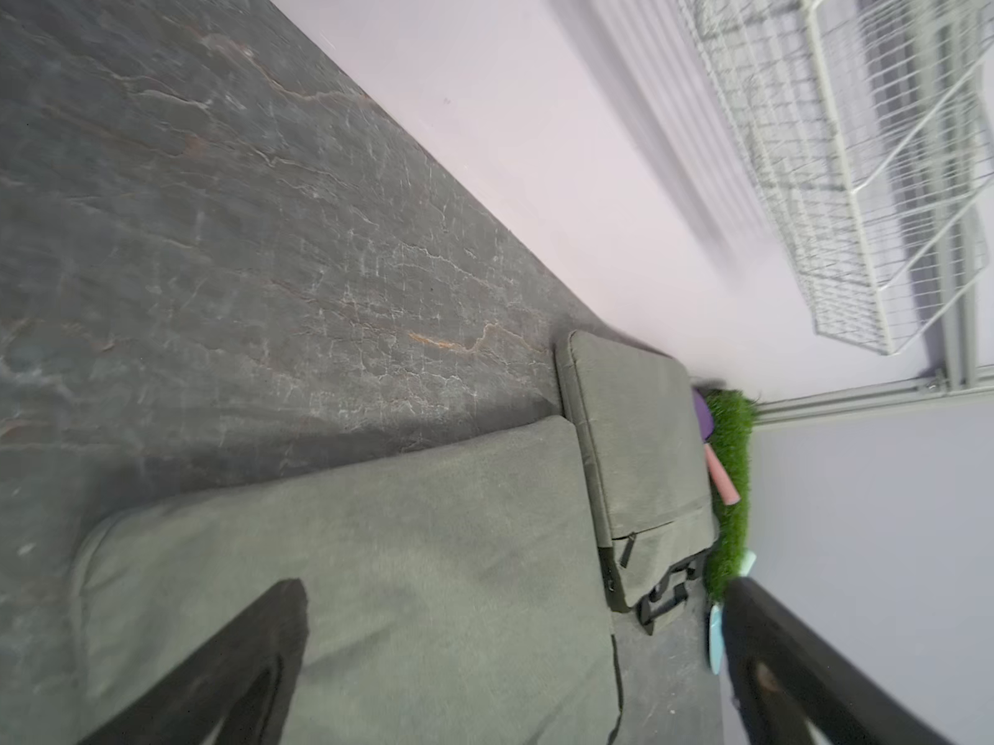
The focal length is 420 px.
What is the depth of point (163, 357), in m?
0.24
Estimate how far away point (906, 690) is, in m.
0.60
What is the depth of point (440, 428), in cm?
36.9
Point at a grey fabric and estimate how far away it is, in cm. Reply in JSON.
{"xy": [438, 547], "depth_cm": 29.5}
